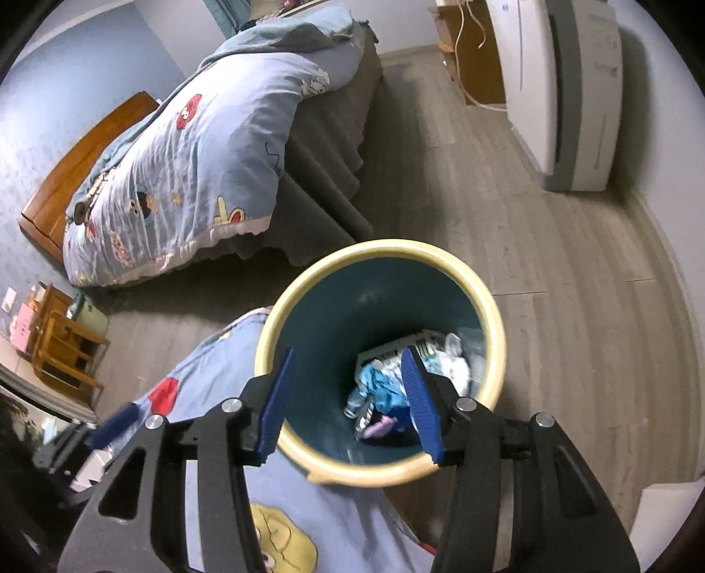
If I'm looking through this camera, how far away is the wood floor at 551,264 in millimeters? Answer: 466
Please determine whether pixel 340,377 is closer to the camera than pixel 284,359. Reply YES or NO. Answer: NO
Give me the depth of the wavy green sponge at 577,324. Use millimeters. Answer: not in frame
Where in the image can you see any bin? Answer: 308,273
